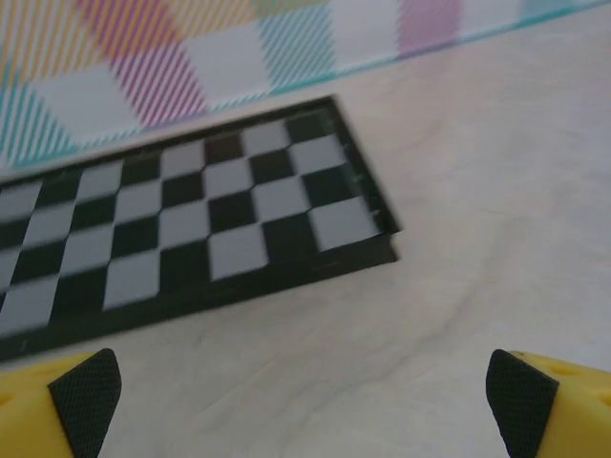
In a straight line, how far is the checkerboard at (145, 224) from the fingertips?
=> 25.1 centimetres away.
